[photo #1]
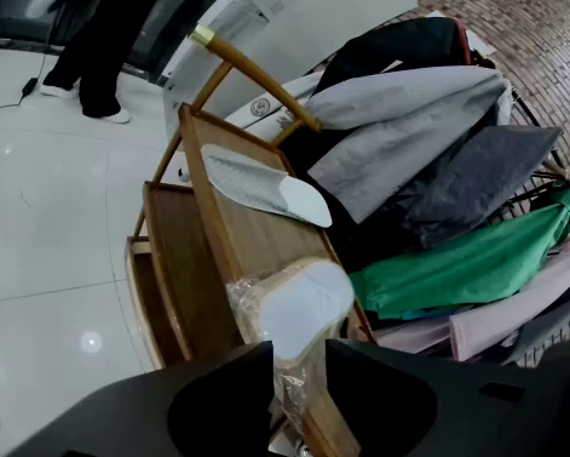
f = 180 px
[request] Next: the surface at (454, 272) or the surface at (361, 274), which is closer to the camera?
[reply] Closer: the surface at (454, 272)
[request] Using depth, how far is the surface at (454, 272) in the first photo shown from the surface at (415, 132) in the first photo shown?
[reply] Somewhere around 0.375 m.
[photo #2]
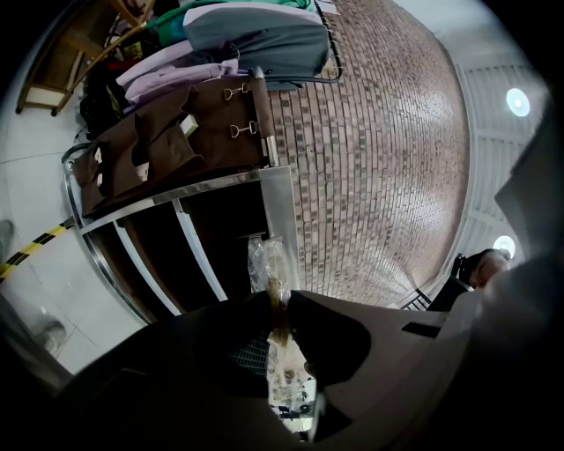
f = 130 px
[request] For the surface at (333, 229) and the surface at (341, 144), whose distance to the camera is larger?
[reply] The surface at (333, 229) is further.
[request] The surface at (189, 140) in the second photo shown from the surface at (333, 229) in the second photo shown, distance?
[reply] The distance is about 1.005 m.
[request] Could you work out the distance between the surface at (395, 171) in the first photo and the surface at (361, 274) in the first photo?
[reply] They're about 0.321 m apart.
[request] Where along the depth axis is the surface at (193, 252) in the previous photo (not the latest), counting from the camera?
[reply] About 0.416 m from the camera.
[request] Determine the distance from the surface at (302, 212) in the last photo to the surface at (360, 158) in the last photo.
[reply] Close to 0.582 m.
